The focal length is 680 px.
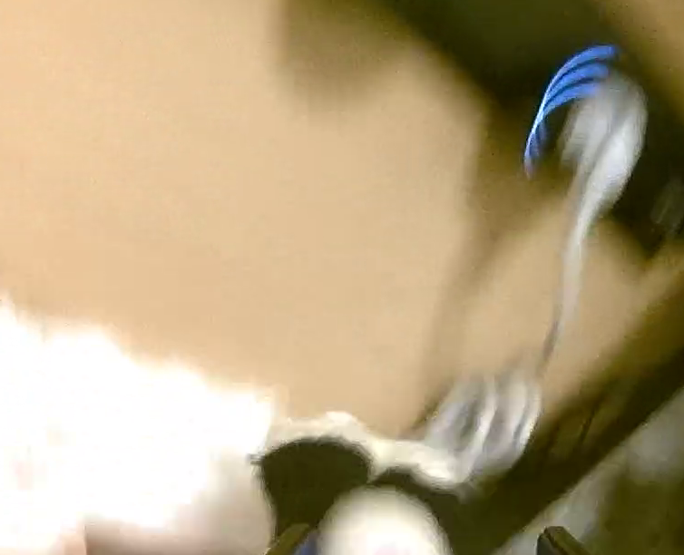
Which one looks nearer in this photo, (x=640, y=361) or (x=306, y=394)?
(x=306, y=394)

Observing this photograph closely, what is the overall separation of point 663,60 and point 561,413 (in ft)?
0.81

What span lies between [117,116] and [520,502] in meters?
0.32

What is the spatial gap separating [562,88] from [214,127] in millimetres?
152

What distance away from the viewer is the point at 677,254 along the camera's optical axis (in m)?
0.40

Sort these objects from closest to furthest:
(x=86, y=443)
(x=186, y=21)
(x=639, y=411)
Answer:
(x=186, y=21), (x=86, y=443), (x=639, y=411)

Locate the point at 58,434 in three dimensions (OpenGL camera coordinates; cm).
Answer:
(-13.8, -7.0, -30.1)

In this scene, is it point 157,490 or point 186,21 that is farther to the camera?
point 157,490

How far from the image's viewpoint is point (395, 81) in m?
0.30

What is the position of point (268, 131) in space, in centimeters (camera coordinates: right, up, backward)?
(-3.3, 6.5, -29.6)

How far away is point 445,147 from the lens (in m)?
0.32

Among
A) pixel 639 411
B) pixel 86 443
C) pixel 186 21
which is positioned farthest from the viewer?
pixel 639 411

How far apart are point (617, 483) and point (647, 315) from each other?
0.12m

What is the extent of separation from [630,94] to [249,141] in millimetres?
176

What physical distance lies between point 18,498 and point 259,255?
168 mm

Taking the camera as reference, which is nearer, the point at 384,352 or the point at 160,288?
the point at 160,288

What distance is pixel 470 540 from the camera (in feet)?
1.33

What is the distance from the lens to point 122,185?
0.29 meters

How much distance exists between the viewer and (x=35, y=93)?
0.25m

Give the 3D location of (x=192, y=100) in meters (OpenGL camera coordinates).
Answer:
(-0.064, 0.076, -0.277)

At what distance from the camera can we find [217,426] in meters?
0.35

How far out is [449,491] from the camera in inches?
15.73

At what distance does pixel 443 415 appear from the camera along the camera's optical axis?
39.8 cm
